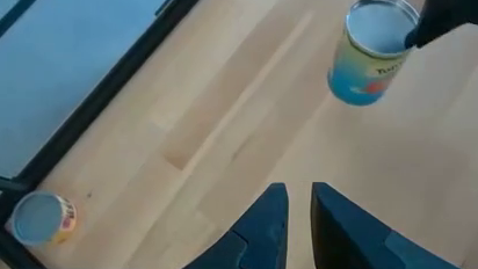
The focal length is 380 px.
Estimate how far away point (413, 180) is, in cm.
45.4
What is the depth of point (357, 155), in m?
0.469
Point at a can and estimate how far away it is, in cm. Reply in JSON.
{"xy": [371, 51], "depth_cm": 32.1}
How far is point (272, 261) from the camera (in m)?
0.063
